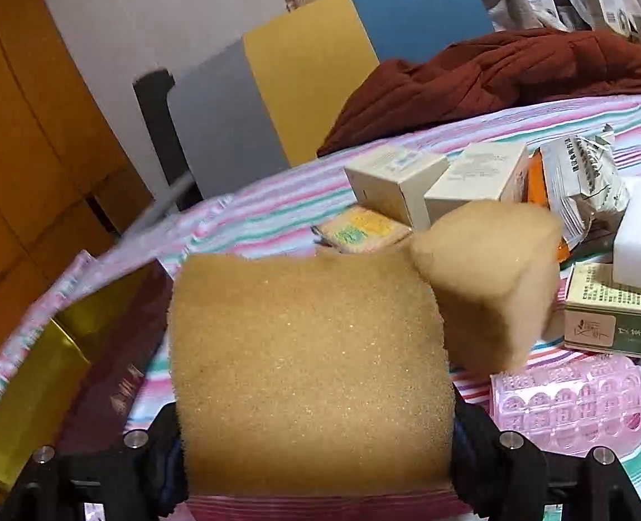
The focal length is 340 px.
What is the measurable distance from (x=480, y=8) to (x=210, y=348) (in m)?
1.116

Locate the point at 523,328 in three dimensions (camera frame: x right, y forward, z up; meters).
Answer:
(0.083, 0.121, -0.027)

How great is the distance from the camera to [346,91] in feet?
2.996

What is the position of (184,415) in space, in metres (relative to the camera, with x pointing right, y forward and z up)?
(-0.032, 0.071, -0.036)

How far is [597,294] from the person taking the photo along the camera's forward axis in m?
0.112

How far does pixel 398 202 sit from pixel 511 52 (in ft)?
1.230

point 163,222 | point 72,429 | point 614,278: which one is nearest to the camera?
point 614,278

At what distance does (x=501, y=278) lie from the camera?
112mm

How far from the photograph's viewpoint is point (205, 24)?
1.067 metres

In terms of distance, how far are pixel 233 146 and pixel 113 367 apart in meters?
0.994

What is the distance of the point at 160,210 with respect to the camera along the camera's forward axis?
3.290 feet

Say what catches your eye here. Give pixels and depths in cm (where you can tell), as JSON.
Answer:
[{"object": "green tea box", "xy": [625, 327]}, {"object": "clear pink tray", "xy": [568, 400]}, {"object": "rust-red jacket", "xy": [491, 76], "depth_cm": 39.8}, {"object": "crumpled snack packet", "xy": [579, 177], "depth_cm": 15.6}, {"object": "tan sponge", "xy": [313, 372], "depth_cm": 7.6}]

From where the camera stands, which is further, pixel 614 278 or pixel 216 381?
pixel 614 278

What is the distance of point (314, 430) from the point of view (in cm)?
7.1

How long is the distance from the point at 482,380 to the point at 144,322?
0.839 ft

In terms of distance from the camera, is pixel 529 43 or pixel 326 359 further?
pixel 529 43

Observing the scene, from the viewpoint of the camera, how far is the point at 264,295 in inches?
3.34

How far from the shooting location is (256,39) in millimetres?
926
